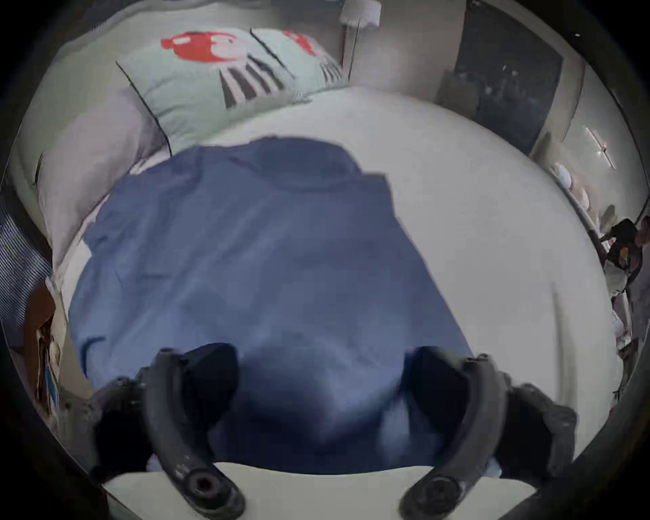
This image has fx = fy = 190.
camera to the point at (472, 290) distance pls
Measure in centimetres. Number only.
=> 13.3
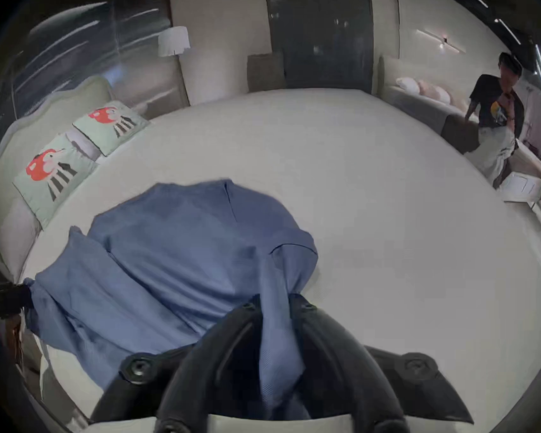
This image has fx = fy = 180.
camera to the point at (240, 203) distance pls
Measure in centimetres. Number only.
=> 21.5
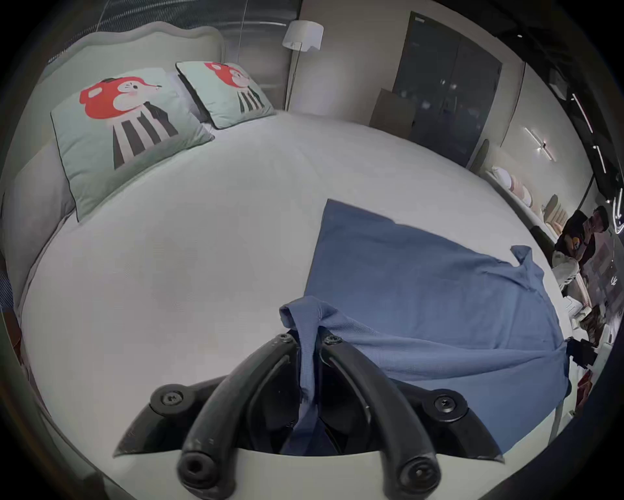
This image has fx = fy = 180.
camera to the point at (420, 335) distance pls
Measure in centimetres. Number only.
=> 14.4
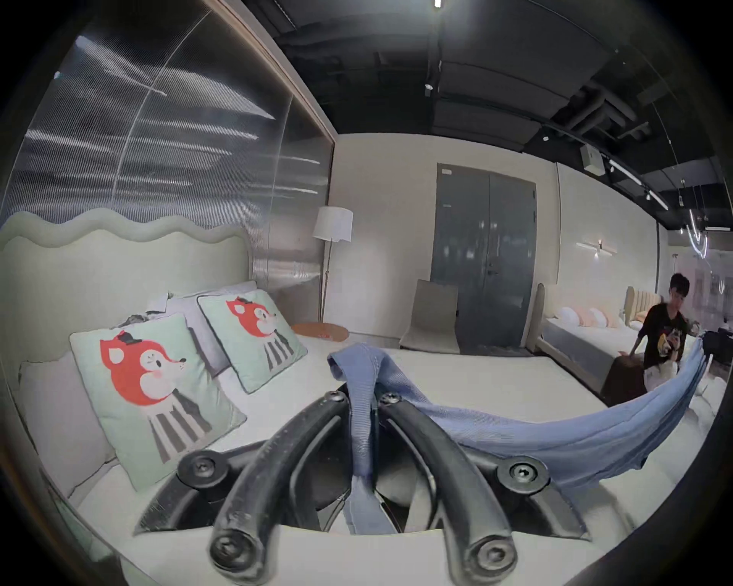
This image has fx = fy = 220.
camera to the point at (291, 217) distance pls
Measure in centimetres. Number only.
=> 185.4
